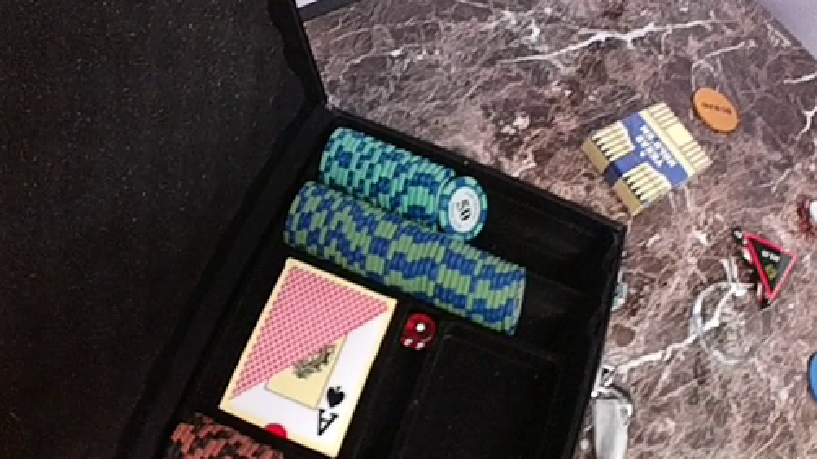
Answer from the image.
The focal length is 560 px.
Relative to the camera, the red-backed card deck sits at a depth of 274 mm.
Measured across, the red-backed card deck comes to 64 mm.
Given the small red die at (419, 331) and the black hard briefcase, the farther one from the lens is the small red die.
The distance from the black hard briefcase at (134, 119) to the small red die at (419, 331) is 182 mm.
